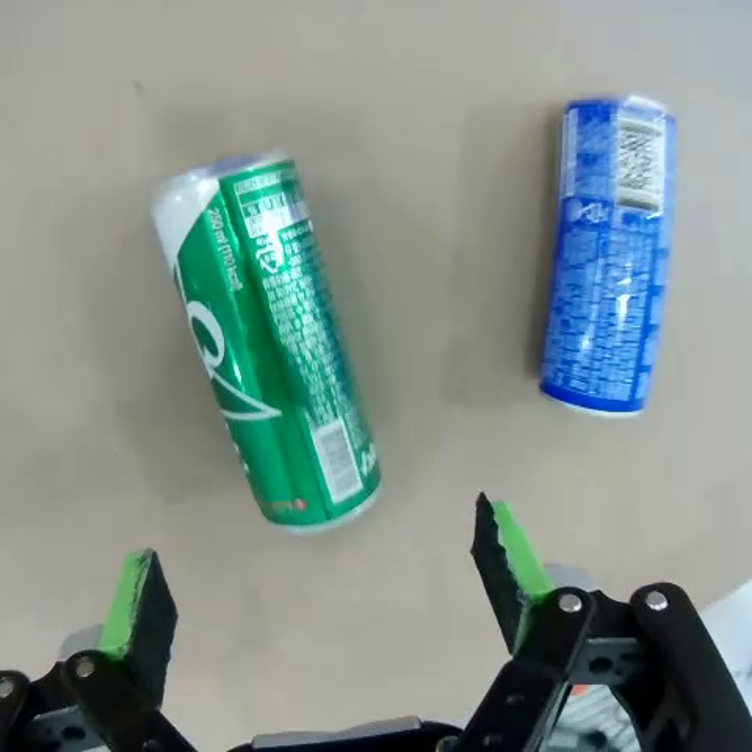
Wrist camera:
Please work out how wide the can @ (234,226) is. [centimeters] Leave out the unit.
4.8

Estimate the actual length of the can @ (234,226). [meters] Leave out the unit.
0.136

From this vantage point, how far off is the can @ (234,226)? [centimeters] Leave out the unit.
17.4

